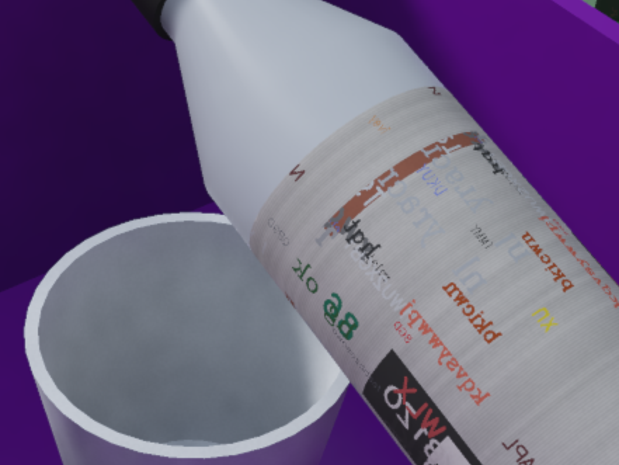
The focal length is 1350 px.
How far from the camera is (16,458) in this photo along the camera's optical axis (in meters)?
0.371

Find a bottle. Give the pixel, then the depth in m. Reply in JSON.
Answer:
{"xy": [427, 259], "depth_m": 0.263}

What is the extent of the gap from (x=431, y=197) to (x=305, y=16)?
53 millimetres

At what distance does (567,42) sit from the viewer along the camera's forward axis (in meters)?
0.347

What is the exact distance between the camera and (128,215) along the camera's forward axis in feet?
1.421

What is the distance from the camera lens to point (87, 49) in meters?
0.381

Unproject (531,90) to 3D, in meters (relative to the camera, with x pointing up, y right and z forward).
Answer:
(0.038, 0.060, 0.365)

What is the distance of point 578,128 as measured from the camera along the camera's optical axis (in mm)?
355

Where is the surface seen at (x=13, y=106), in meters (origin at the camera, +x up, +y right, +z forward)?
(0.036, -0.083, 0.376)

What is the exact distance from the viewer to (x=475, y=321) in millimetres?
258

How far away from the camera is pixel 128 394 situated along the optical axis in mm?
357

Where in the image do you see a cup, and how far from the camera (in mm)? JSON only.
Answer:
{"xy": [180, 377], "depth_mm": 362}

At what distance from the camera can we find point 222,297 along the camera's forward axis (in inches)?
13.70

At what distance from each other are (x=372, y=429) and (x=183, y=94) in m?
0.118

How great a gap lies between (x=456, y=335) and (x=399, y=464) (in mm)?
129
